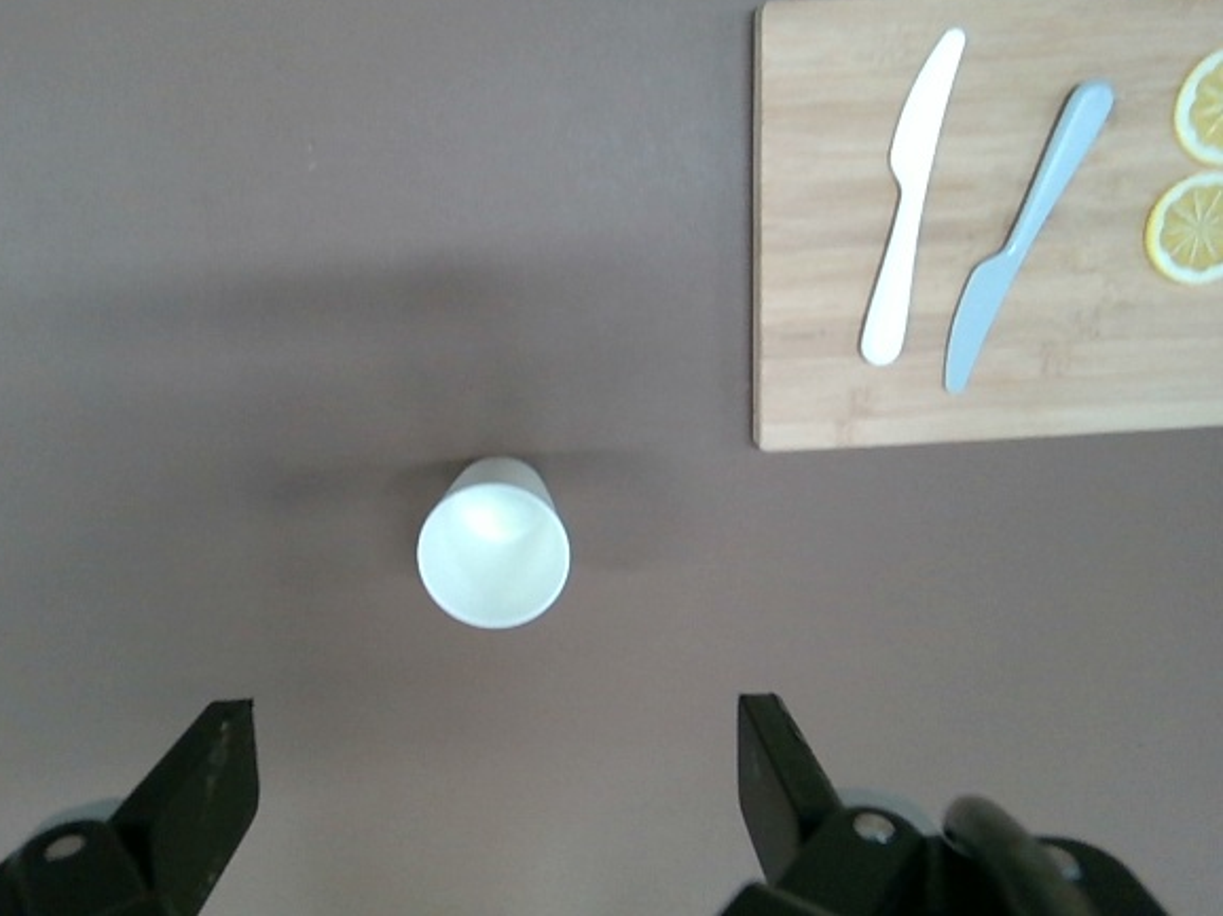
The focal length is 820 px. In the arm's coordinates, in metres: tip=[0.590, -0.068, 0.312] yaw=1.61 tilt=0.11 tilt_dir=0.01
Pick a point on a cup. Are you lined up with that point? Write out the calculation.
Cup: pixel (491, 540)
Spot straight below the gripper: (527, 391)
Error right in the image ~ -0.024 m
Error up in the image ~ -0.089 m
Image right, in the arm's axes = (cos(yaw), sin(yaw)) = (cos(1.61), sin(1.61)) = (-0.039, 0.999)
Image up, in the arm's axes = (-sin(yaw), cos(yaw)) = (-0.999, -0.039)
Move = error right * image right + error up * image up = -0.024 * (-0.039, 0.999) + (-0.089) * (-0.999, -0.039) = (0.090, -0.021) m
Goal = tip + move = (0.590, -0.068) + (0.090, -0.021) = (0.680, -0.089) m
Length of the move = sqrt(0.090**2 + (-0.021)**2) = 0.092 m
Lined up (within 0.02 m)? 0.092 >= 0.02, so no
